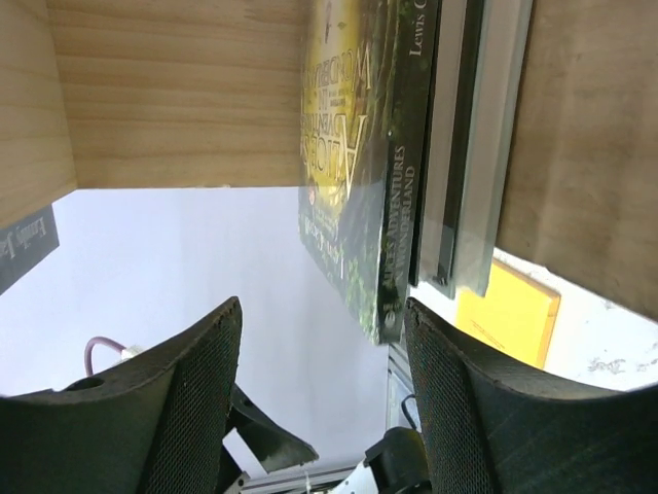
Q1. Is the yellow book at (512,319)'s pixel column index in the image higher than the dark illustrated book at (368,56)'s?
A1. yes

Q2. If a laser pointer's dot moved from the dark illustrated book at (368,56) to the yellow book at (512,319) on a screen displaying this picture, would it travel left or right?
A2. right

Q3. Would a camera move just long enough to touch the dark illustrated book at (368,56) be too short to touch the yellow book at (512,319)?
A3. yes

